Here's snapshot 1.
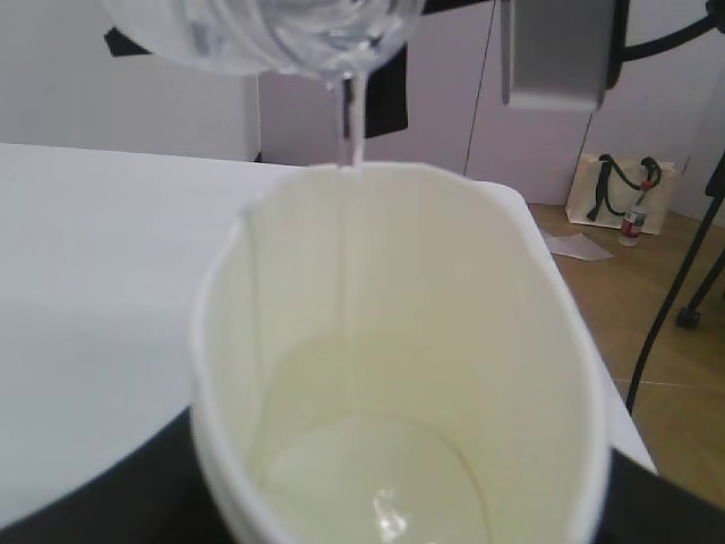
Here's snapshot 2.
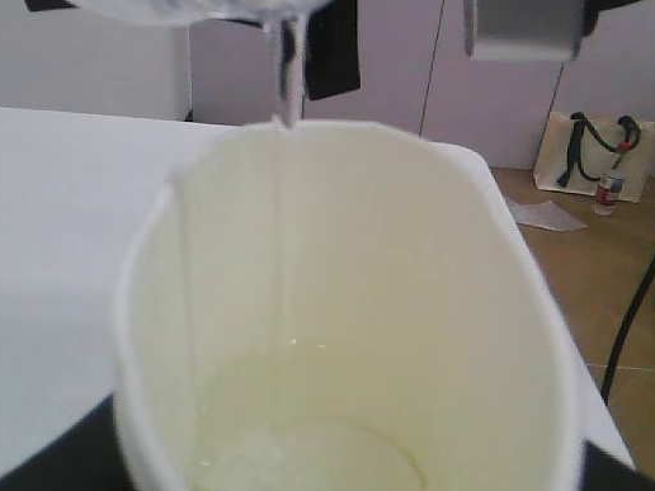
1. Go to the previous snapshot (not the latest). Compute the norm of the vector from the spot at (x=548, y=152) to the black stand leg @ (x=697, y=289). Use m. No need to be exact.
0.7
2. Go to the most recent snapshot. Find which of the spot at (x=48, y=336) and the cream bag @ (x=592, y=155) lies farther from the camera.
cream bag @ (x=592, y=155)
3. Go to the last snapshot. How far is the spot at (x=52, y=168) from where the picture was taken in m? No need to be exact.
0.4
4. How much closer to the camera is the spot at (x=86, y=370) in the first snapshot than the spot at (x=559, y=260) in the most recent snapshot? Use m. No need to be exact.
1.4
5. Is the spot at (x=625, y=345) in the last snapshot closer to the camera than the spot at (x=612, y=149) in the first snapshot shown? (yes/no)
Yes
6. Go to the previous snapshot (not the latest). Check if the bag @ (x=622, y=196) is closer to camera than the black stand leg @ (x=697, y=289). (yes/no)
No
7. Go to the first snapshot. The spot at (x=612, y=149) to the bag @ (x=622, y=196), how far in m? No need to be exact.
0.2
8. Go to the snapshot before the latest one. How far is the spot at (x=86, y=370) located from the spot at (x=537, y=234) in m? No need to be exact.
0.3
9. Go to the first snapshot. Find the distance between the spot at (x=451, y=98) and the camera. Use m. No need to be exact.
1.9
